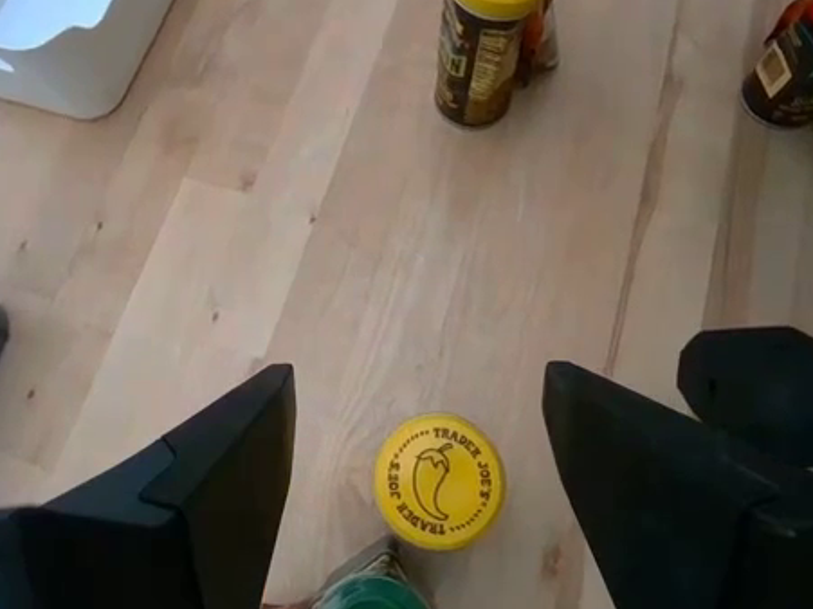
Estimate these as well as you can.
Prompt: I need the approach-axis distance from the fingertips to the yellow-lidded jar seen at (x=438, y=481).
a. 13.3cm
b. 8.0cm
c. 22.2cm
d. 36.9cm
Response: b

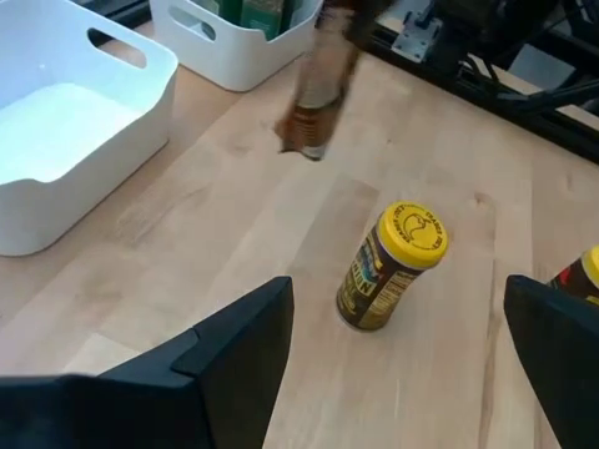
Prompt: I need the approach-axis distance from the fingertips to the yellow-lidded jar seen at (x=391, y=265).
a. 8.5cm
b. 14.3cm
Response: b

